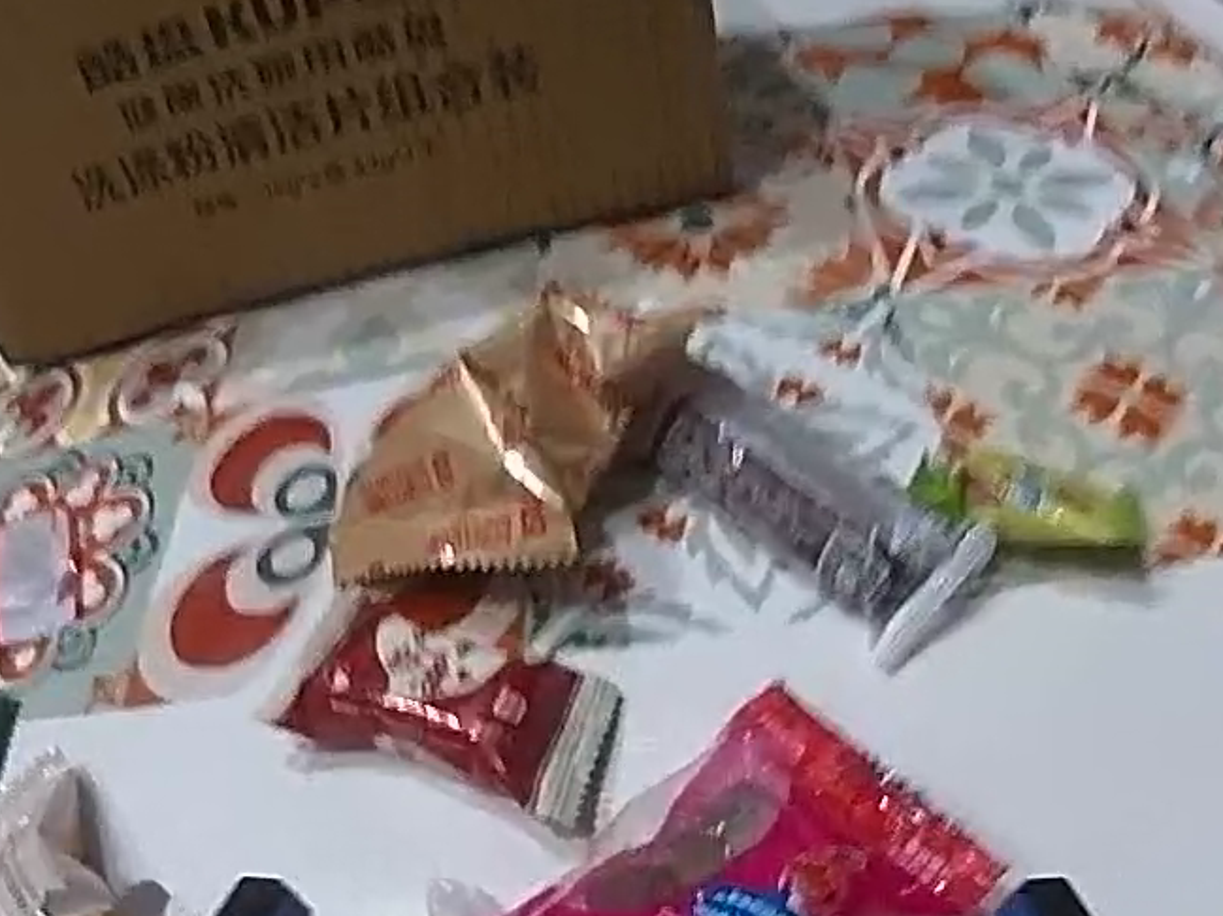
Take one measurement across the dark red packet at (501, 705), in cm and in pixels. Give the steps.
Actual size ≈ 5.7 cm
Edges: (330, 643), (612, 746)
Size in the image = √((612 − 330)² + (746 − 643)²) = 300 px
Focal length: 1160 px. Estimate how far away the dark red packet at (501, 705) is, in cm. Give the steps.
Depth = focal length × actual size ÷ size in the image = 1160 × 5.7 ÷ 300 = 22.0 cm
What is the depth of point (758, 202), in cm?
32.9
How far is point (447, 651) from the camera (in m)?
0.21
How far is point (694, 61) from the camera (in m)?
0.29
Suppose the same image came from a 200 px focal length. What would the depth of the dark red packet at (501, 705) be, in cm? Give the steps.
Depth = focal length × actual size ÷ size in the image = 200 × 5.7 ÷ 300 = 3.8 cm
